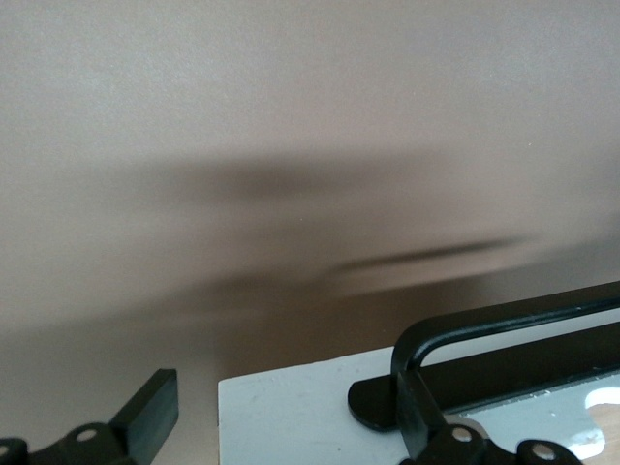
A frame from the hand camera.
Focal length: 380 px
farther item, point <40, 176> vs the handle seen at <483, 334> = point <40, 176>
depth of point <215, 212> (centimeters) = 26.6
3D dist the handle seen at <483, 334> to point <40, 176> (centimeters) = 26.3
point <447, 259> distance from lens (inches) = 13.1
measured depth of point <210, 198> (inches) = 10.3
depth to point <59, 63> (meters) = 0.216
